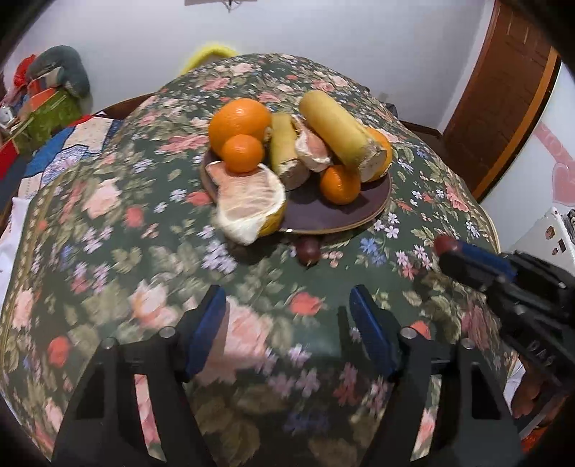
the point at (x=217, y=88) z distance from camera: 39.2 cm
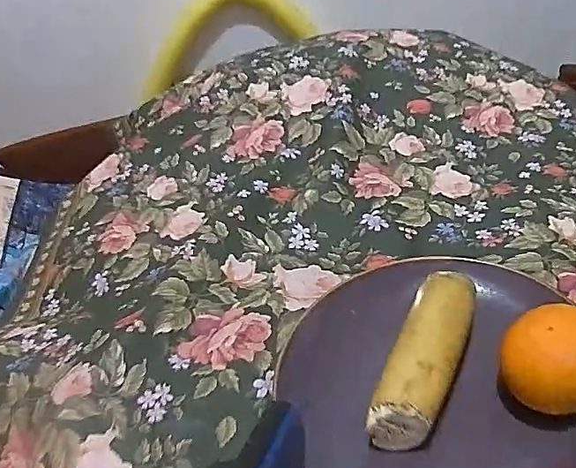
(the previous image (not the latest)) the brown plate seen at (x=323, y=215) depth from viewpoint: 18.7 cm
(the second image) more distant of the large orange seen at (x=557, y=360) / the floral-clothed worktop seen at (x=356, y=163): the floral-clothed worktop
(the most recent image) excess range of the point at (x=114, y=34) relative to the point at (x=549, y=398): 113.0 cm
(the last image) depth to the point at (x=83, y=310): 44.9 cm
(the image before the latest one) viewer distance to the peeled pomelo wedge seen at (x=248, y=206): 14.3 cm
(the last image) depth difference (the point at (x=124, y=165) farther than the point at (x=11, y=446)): 33.3 cm
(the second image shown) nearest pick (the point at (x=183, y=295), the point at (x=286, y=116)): the point at (x=183, y=295)
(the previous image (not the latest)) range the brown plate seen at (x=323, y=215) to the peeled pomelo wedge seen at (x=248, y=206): 7.1 cm
